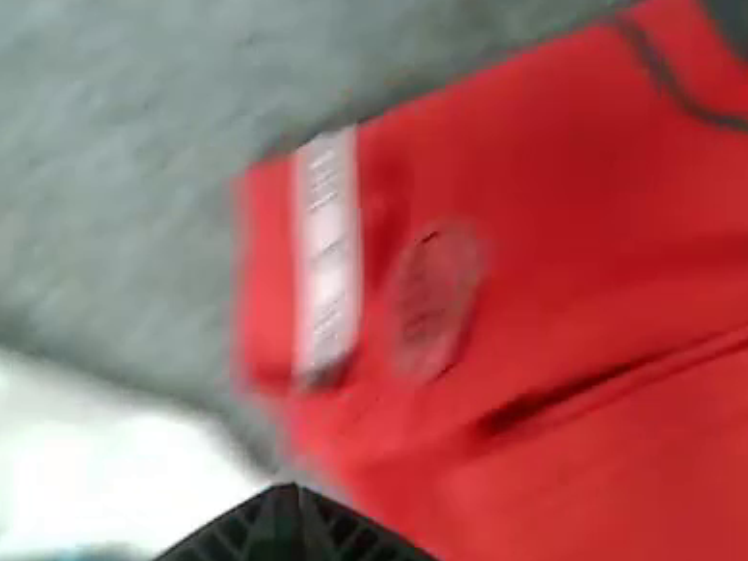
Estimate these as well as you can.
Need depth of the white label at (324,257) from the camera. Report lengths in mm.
194 millimeters
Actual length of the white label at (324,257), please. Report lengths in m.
0.057 meters
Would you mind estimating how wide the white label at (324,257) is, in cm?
1.5 centimeters
